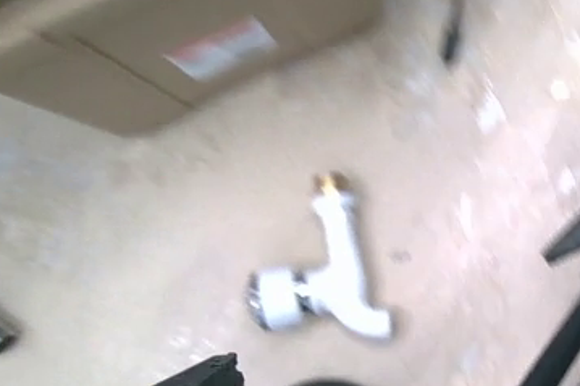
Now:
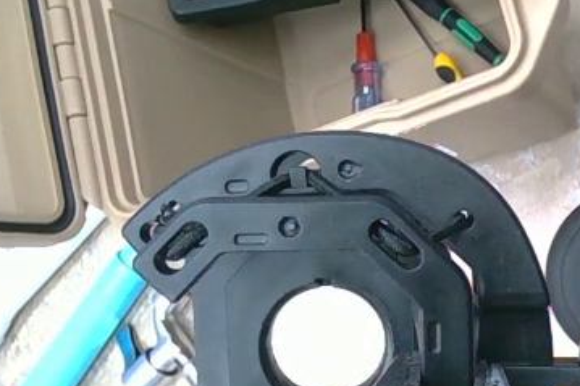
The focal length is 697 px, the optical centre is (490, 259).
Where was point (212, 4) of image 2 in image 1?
out of view
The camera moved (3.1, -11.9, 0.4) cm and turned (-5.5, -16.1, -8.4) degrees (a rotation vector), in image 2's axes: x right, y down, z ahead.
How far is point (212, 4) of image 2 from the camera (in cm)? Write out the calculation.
Match in image 1: out of view, so can't triangulate
Depth by eye ≈ 38.7 cm
